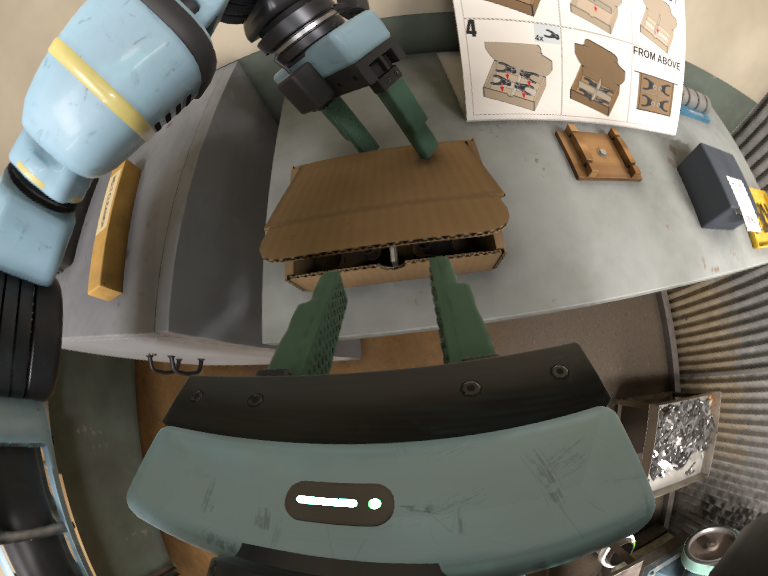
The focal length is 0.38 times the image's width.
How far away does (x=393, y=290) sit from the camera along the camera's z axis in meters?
0.287

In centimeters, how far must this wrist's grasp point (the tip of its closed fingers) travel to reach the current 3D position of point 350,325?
14.2

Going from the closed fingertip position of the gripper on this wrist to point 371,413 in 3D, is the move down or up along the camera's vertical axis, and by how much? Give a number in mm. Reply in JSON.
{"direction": "down", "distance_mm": 30}

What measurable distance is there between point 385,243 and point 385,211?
0.112 ft

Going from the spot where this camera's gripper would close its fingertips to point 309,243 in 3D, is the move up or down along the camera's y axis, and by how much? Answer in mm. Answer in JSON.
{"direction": "up", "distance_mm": 23}

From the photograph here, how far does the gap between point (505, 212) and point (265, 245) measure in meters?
0.153

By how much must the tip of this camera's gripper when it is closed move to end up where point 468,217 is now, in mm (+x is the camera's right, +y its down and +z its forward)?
(48, -37, 10)

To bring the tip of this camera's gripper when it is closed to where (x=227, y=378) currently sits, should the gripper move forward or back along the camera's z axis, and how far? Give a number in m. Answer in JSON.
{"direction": "back", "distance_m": 0.082}

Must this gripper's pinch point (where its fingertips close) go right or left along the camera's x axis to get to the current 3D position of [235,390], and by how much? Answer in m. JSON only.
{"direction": "left", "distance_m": 0.040}

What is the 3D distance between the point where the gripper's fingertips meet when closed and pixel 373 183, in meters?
0.099

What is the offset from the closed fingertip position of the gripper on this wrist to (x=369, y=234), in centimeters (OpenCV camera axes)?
(-1.0, -2.7, 1.3)

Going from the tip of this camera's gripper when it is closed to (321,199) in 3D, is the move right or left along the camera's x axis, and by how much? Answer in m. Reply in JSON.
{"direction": "left", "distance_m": 0.049}

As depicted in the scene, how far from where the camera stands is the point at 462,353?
0.083 metres

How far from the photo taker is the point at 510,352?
1.011m

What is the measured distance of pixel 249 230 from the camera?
406 mm

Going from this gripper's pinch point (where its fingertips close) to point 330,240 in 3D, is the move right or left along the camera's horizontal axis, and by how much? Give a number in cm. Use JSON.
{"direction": "left", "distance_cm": 3.3}

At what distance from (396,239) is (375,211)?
36mm

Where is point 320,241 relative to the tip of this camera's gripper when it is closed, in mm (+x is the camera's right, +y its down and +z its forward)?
(-39, -24, 17)

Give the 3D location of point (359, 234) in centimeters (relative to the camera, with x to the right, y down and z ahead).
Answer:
(-1.4, -3.1, 16.8)

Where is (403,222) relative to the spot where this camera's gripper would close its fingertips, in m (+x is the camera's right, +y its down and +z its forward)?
(0.010, -0.035, 0.016)
